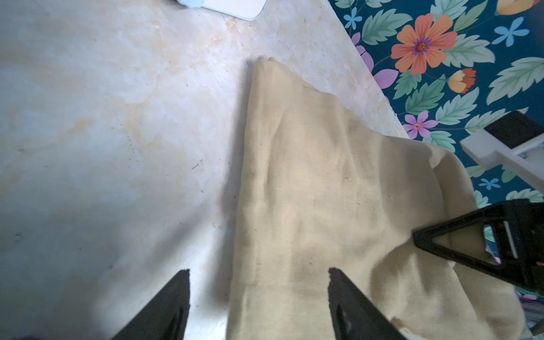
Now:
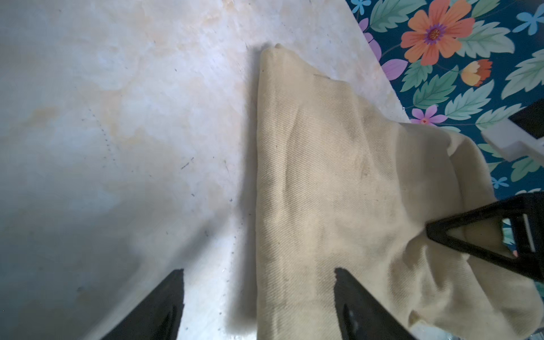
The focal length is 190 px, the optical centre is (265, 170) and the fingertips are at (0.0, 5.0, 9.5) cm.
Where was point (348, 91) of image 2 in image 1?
[333, 102]
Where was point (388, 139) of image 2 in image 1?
[371, 147]
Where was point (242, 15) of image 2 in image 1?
[244, 35]
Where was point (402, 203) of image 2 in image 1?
[384, 207]
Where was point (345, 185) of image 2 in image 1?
[327, 187]
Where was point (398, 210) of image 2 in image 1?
[380, 215]
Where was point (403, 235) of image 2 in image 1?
[387, 240]
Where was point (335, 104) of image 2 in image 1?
[321, 113]
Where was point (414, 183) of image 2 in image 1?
[398, 191]
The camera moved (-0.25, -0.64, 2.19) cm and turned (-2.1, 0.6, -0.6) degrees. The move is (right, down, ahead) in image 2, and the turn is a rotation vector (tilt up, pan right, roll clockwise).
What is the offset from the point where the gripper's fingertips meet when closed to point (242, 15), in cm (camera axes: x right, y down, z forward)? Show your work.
In image 1: (244, 35)
Lens distortion: small
With the camera's turn undone = (244, 35) rotated by (2.1, -0.6, 0.6) degrees = (243, 24)
Parallax in y = 24 - 15 = 9 px, too small to triangulate
Depth: about 19.8 cm
Right of the camera: about -2.3 cm
Down from the camera: about -15.2 cm
From the fingertips = (right, down, depth) - fingertips = (-2.3, -15.2, 19.8) - (0.0, 5.0, 9.5) = (-2.3, -20.2, 10.3) cm
Between the fingers? no
